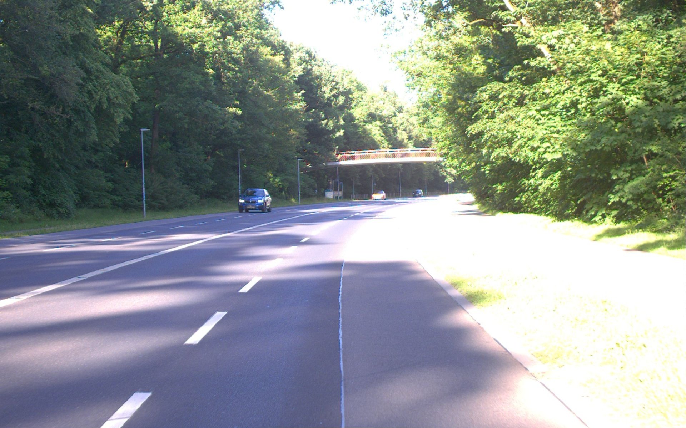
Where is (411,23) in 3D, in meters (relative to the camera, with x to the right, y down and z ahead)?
(2.78, -7.29, 48.06)

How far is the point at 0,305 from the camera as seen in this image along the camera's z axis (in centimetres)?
1596

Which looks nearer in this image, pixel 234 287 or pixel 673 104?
pixel 234 287

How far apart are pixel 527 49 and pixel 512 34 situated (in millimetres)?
907

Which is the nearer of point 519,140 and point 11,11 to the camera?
point 519,140

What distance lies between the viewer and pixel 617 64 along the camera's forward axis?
33.2 metres

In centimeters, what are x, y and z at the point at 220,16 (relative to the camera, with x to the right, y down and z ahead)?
(-781, -1257, 7993)

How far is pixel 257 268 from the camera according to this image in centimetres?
2406

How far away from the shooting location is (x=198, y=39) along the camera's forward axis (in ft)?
256

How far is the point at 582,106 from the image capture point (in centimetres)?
3762

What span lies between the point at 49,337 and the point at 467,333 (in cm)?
447

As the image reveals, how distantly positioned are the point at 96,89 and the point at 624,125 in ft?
112

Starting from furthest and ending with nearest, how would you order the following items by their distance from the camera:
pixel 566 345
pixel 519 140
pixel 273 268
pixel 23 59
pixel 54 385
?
pixel 23 59, pixel 519 140, pixel 273 268, pixel 566 345, pixel 54 385

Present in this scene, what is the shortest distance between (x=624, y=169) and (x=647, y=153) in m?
1.44

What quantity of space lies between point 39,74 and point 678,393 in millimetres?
48025

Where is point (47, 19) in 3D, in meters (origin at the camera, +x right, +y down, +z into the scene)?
(-13.05, -8.42, 54.45)

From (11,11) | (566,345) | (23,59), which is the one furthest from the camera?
(11,11)

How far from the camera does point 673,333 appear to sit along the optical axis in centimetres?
1246

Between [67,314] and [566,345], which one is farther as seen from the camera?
[67,314]

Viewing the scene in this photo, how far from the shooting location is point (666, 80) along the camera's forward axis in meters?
35.1

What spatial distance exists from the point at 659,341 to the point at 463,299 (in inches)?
243

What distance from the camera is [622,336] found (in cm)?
1184

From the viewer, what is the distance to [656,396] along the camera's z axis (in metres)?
9.19
